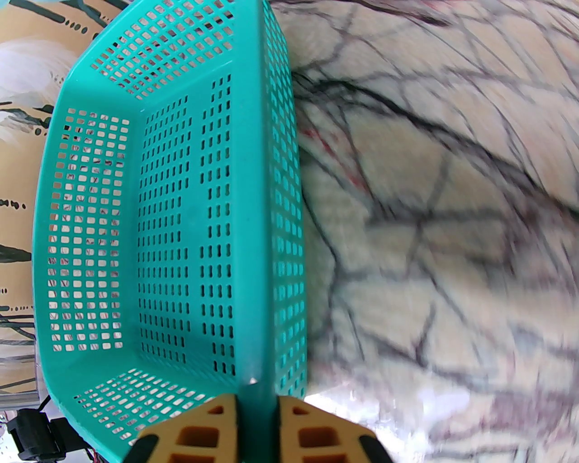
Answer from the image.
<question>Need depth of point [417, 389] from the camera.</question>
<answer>14.4 centimetres or so.</answer>
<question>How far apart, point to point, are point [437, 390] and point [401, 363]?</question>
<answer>About 3.1 centimetres apart.</answer>
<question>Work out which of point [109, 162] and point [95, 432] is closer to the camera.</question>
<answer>That's point [95, 432].</answer>
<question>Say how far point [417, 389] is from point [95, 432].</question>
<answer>It comes to 21.4 centimetres.</answer>
